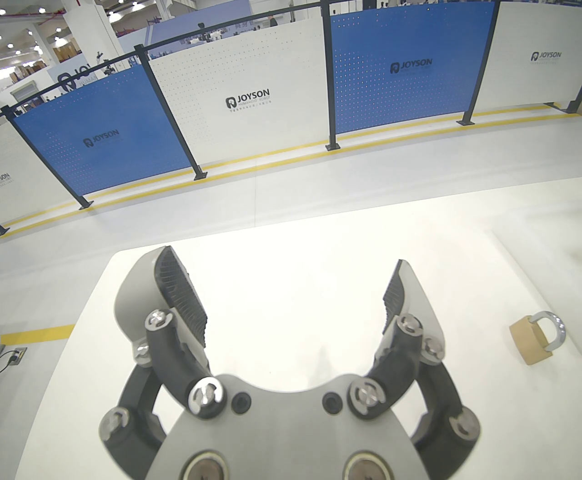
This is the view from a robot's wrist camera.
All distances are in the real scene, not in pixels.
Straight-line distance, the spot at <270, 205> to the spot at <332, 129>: 113.4 cm.
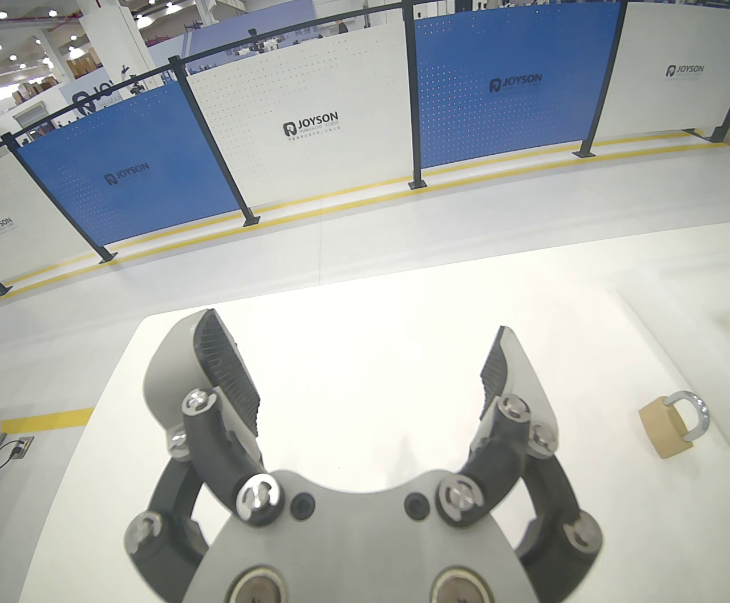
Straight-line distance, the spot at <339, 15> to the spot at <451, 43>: 74.5 cm.
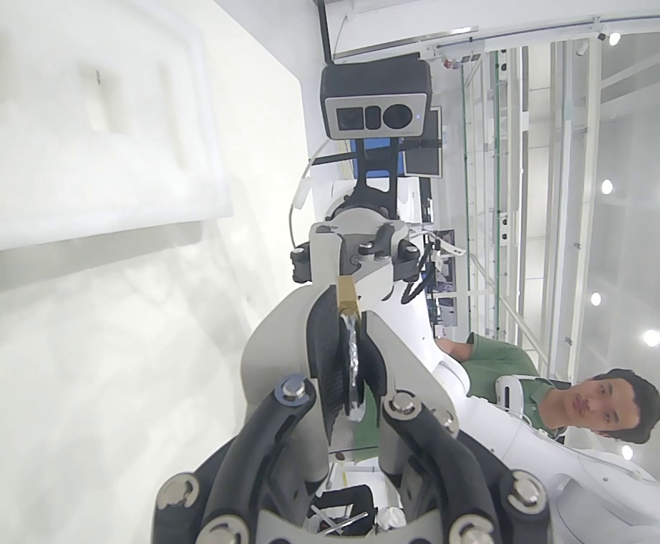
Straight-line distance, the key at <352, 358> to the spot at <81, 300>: 26.9 cm.
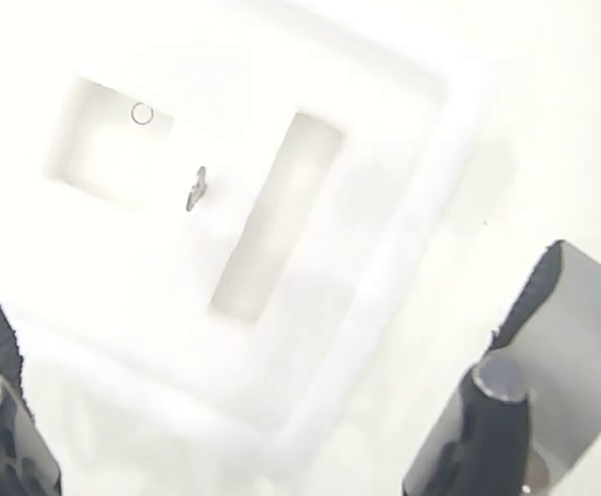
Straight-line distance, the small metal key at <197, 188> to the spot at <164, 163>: 1.8 cm.
